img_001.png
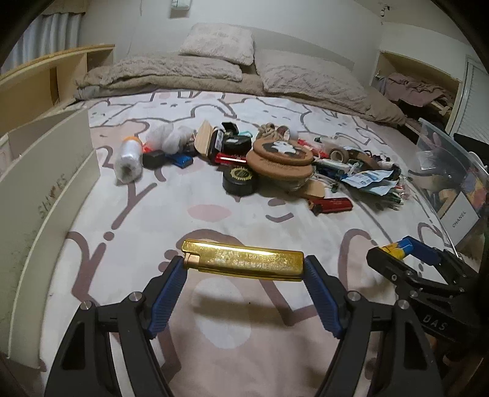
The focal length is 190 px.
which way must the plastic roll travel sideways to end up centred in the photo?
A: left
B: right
B
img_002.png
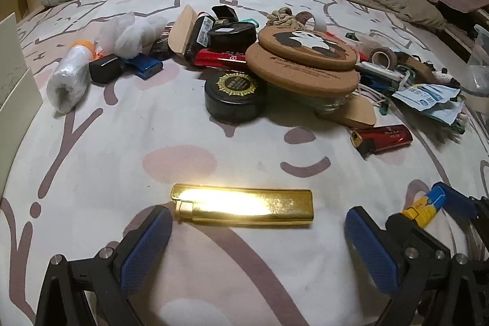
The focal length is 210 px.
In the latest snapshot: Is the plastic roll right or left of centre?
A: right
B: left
A
